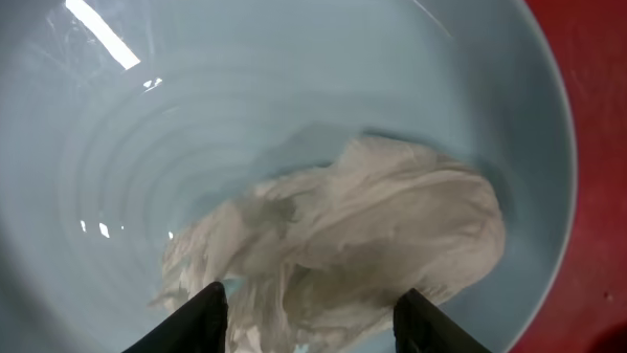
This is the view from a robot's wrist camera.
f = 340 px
> Estimate the camera's range to pixel (517, 326). (Unit: cm) A rough figure will do. Format: JSON
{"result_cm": 12}
> the depth at pixel (603, 95), in cm? A rough figure will do. Format: JSON
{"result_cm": 10}
> how far away is pixel (517, 326) from pixel (106, 196)
(Unit: cm) A rough figure will do. Format: JSON
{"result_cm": 14}
> What's the depth of pixel (94, 113) in this frame, in cm? A rough figure will do. Format: JSON
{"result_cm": 9}
> What's the depth to pixel (106, 196), in cm? A rough figure will do. Format: JSON
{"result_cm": 10}
